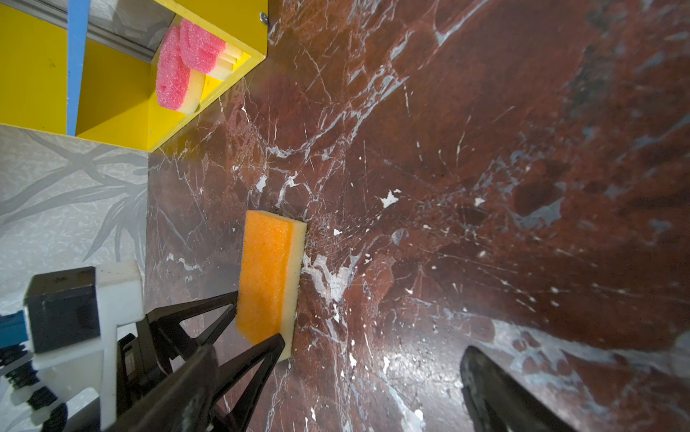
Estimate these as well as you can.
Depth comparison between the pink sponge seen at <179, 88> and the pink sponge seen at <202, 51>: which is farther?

The pink sponge seen at <179, 88>

